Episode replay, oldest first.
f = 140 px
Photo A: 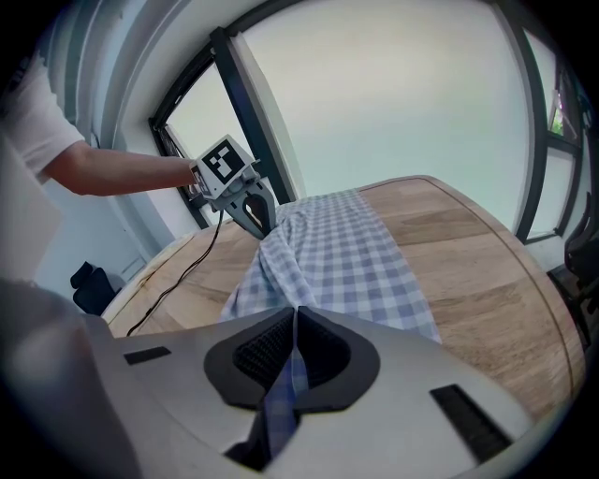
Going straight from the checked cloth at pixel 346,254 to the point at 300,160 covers 27.5 inches.
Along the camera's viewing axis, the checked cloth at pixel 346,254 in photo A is 6.9 inches out.
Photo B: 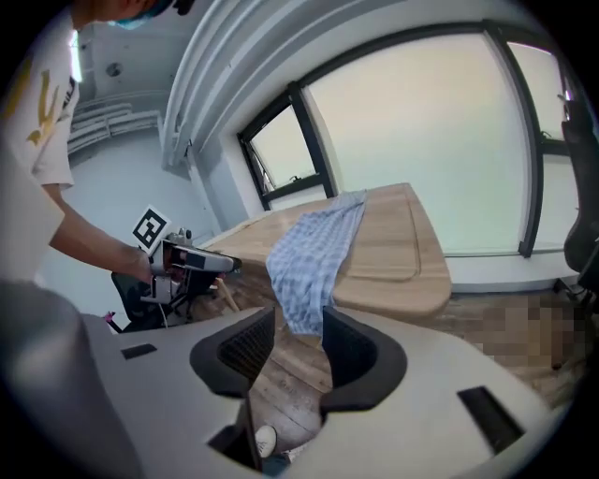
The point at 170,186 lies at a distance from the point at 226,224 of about 41.6 inches.
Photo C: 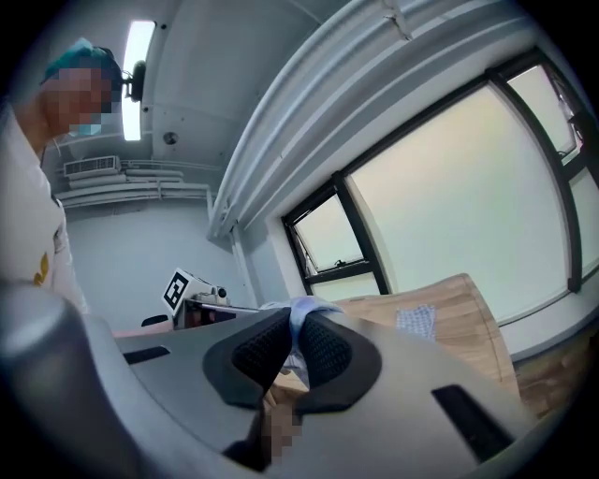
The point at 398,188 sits 38.1 inches from the camera.
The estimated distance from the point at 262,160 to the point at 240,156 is 7.7 inches.
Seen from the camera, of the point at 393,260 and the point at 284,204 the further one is the point at 284,204.
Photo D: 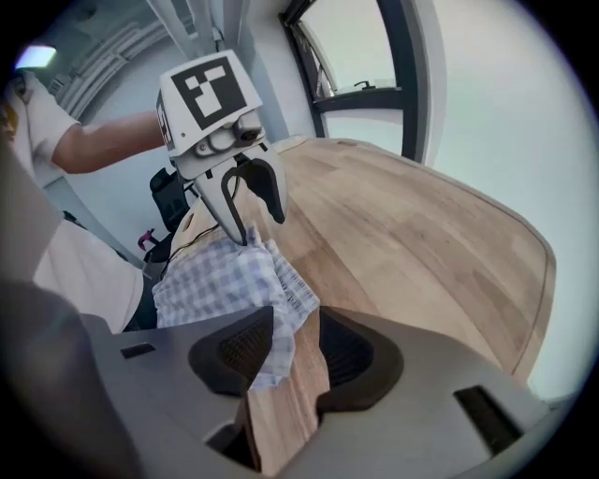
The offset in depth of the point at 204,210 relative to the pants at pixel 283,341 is 13.3 inches.
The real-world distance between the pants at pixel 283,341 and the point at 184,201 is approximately 67.3 inches.
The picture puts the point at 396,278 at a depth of 5.6 inches.
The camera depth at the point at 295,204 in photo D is 11.8 inches.
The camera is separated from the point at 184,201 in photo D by 49.7 inches.
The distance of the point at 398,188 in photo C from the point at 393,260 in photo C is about 23.6 inches.
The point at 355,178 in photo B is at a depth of 42.7 inches.
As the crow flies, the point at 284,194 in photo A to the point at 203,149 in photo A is 32.0 inches.
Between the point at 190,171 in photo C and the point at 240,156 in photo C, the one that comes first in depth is the point at 240,156 in photo C.
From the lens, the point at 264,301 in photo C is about 79.2 inches away.
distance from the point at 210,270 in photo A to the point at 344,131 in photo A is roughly 30.3 inches
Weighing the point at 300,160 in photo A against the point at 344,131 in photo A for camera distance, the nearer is the point at 344,131 in photo A.
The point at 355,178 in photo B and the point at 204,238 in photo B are 86.5 inches apart.
